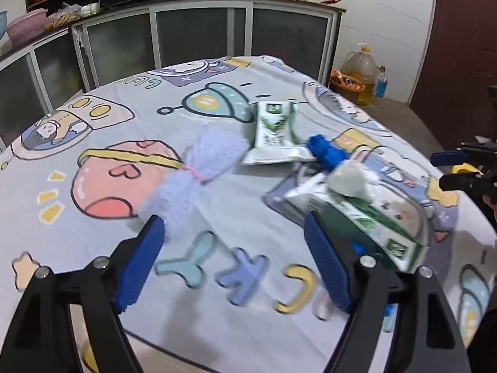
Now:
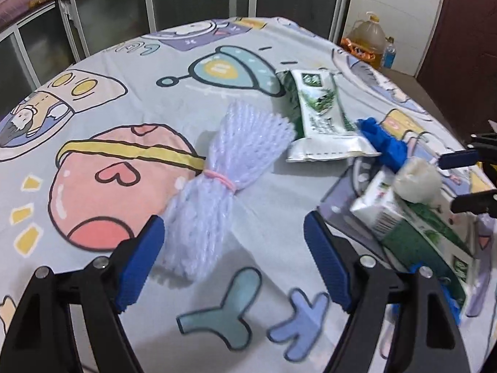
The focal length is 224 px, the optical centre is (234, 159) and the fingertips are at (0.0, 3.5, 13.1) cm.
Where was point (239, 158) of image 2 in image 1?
[205, 160]
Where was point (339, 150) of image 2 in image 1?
[281, 156]
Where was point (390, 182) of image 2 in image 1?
[326, 180]
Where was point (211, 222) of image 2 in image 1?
[183, 200]
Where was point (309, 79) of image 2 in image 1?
[271, 108]
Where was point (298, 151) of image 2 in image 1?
[250, 157]
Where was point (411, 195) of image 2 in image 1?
[342, 189]
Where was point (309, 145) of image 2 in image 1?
[258, 153]
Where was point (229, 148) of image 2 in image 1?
[199, 153]
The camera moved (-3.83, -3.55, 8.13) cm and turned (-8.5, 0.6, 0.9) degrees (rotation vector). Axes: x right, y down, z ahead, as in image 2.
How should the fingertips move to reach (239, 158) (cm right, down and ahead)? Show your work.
Same point in image 1: (205, 160)
Lens distortion: small
With the camera's turn undone = (205, 160) rotated by (8.5, -0.6, -0.9) degrees = (202, 127)
Disparity in x = 202 − 239 = -37 px
Pixels from centre = 202 − 234 = -32 px
Depth = (focal length × move right − pixels from centre × move ahead) / disparity = (224 × (-3.83) − (-32) × 8.13) / (-37) = (-857.92 − (-260.16)) / (-37) = -597.76 / (-37) = 16.2 cm
Right of the camera = (x − centre x) × depth / focal length = (239 − 234) × 16.2 / 224 = 0.4 cm
Down from the camera = (y − centre y) × depth / focal length = (158 − 159) × 16.2 / 224 = -0.1 cm
From the fingertips = (right, down, depth) − fingertips = (0.4, -0.1, 16.2) − (0.0, 3.5, 13.1) = (0.4, -3.6, 3.1) cm
Would closing now pinch that exact spot? no
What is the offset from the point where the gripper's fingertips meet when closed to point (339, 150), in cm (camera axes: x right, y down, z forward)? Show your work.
Same point in image 1: (281, 156)
Lens distortion: too large to triangulate
Estimated depth ≈ 18.0 cm
Right of the camera ≈ 9.2 cm
Down from the camera ≈ -0.7 cm
From the fingertips = (right, down, depth) − fingertips = (9.2, -0.7, 18.0) − (0.0, 3.5, 13.1) = (9.2, -4.2, 4.9) cm
Would closing now pinch that exact spot? no
